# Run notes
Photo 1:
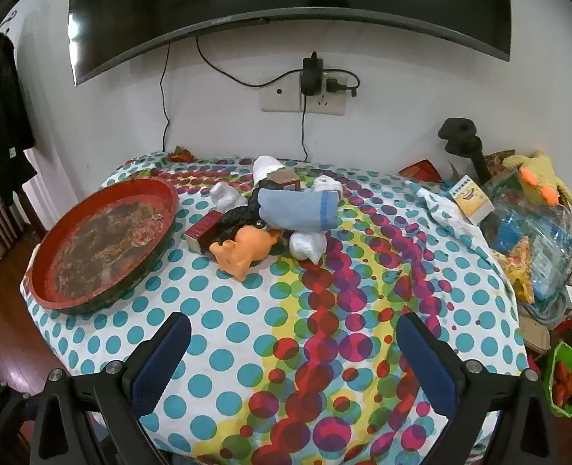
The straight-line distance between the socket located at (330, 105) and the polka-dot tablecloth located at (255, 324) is 0.401 metres.
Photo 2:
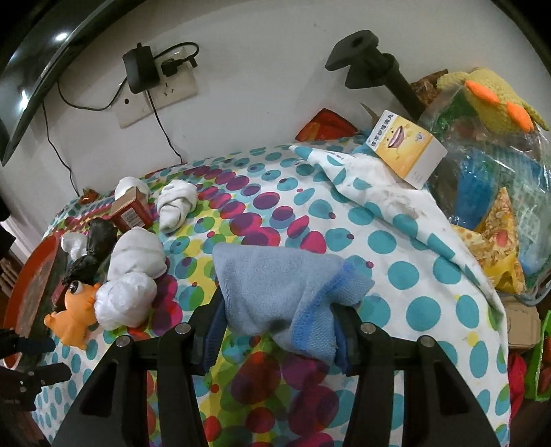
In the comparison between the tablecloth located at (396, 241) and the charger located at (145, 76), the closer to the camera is the tablecloth.
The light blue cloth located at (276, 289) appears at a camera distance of 0.097 metres.
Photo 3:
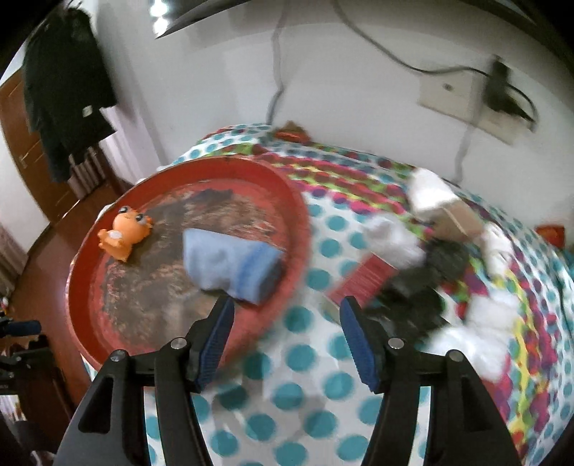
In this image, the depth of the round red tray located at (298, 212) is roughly 0.216 metres.
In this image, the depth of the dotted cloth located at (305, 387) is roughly 0.141 metres.
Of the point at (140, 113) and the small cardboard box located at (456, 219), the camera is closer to the small cardboard box located at (456, 219).
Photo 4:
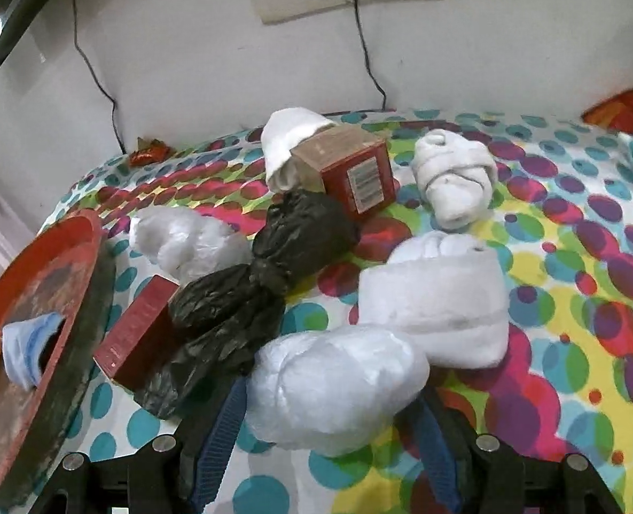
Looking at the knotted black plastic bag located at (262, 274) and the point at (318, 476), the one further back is the knotted black plastic bag located at (262, 274).
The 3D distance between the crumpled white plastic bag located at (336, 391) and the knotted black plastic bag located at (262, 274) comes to 0.076 metres.
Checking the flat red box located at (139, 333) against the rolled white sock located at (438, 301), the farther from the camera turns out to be the flat red box.
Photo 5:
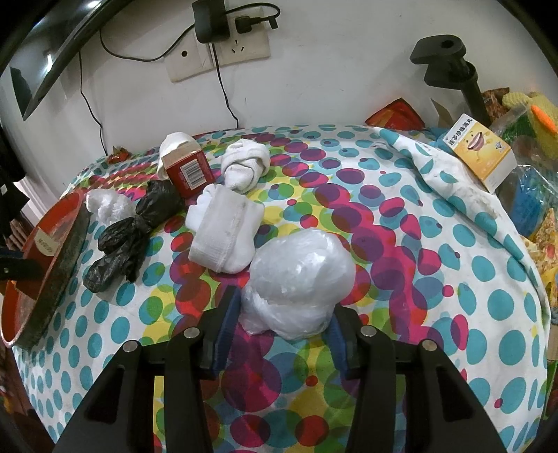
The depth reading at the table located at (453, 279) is 0.110 metres.
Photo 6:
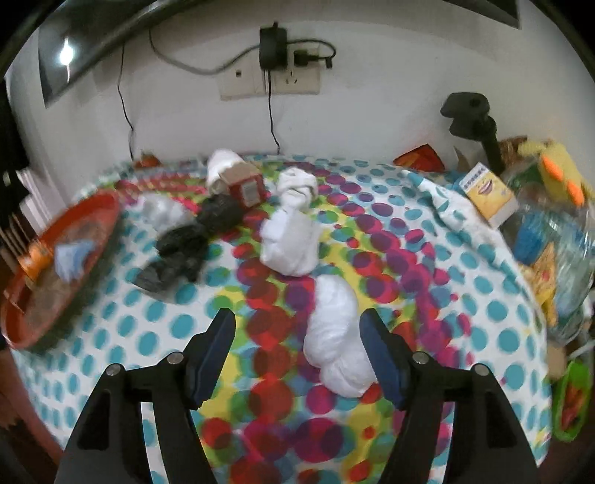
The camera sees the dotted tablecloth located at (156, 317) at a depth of 0.176 metres.
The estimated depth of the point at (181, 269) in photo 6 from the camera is 0.189 metres.
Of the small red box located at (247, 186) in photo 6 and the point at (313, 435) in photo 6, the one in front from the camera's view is the point at (313, 435) in photo 6.
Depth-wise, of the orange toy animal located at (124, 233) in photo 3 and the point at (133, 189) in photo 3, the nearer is the orange toy animal located at (124, 233) in photo 3.
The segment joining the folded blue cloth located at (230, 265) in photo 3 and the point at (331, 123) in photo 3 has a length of 0.322 metres.
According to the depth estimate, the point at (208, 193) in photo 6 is 0.306 metres from the camera.
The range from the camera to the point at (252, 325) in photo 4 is 0.138 metres.
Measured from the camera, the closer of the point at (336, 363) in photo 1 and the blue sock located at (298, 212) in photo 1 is the point at (336, 363) in photo 1.
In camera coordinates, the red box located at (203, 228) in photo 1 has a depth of 0.311 metres.
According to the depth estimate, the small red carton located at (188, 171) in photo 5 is 0.200 metres from the camera.
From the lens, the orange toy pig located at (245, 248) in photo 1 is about 0.268 metres away.
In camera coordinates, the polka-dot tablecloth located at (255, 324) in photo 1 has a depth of 0.236 metres.
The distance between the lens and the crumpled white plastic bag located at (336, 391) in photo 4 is 0.089 metres.
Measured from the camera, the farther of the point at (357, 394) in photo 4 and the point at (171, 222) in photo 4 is the point at (171, 222) in photo 4.
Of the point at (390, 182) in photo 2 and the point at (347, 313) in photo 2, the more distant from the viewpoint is the point at (390, 182) in photo 2.
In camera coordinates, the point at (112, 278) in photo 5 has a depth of 0.160 metres.
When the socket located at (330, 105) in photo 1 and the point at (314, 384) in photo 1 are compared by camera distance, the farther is the socket located at (330, 105) in photo 1.
